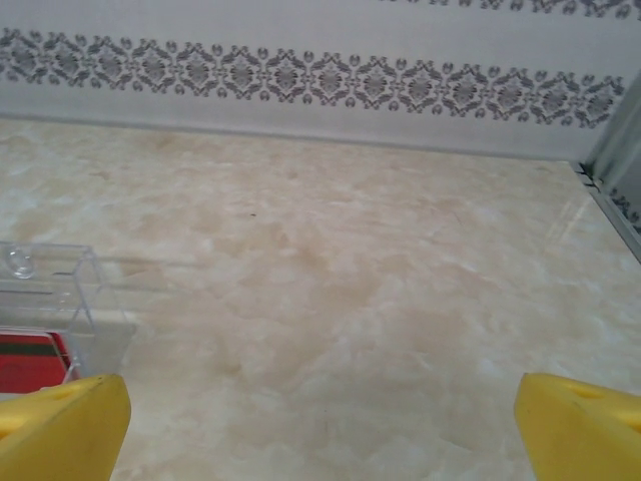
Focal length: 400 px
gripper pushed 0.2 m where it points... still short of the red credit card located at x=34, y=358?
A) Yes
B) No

B

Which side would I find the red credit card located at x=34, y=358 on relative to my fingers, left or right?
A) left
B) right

A

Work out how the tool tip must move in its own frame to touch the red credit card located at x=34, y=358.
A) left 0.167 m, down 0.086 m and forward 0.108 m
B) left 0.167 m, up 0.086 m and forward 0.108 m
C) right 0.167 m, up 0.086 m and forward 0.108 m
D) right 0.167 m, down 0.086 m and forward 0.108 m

A

